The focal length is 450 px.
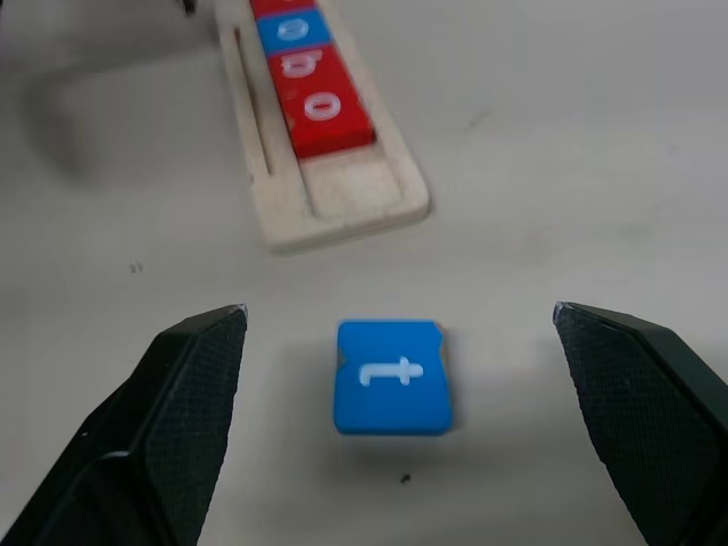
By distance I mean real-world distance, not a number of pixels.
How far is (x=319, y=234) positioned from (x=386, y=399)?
0.195 feet

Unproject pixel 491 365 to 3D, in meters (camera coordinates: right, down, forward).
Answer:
(0.036, 0.026, 0.123)

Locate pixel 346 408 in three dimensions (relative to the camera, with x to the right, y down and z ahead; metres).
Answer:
(-0.003, 0.033, 0.109)

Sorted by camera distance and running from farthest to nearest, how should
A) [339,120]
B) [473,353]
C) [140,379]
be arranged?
[339,120], [473,353], [140,379]

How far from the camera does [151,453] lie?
57 mm

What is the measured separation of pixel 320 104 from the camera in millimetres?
175

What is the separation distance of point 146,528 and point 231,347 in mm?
36

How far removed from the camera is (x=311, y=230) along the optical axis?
14.6 centimetres

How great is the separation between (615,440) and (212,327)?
0.074 m

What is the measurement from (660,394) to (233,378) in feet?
0.242

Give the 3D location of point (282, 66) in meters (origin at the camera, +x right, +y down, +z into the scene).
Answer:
(-0.032, -0.085, 0.188)

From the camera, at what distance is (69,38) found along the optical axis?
226mm

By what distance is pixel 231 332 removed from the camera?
90 mm

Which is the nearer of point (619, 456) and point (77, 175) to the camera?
point (619, 456)

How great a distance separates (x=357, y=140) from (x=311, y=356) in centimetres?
8.5

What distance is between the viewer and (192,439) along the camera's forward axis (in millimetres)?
68

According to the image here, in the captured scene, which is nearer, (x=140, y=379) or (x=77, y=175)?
(x=140, y=379)

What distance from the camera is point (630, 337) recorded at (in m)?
0.075

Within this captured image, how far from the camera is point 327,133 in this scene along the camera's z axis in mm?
165

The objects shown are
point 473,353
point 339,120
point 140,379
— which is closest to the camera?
point 140,379

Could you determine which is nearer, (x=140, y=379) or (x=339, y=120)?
(x=140, y=379)

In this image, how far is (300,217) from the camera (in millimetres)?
150

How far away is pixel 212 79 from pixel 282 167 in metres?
0.073
